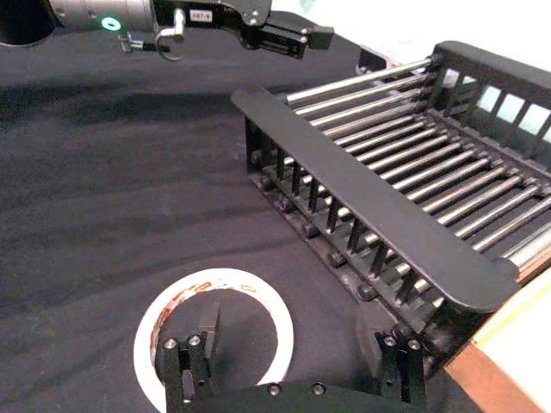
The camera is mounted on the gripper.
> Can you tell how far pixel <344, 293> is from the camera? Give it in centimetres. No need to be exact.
It's 23 centimetres away.
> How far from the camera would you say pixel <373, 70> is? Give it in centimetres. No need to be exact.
Pixel <373, 70> sits about 47 centimetres away.
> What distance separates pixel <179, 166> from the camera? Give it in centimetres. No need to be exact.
Looks like 34 centimetres.
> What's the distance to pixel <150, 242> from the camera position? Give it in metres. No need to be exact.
It's roughly 0.27 metres from the lens.
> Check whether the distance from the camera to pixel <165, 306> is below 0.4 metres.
yes
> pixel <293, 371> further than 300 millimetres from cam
no
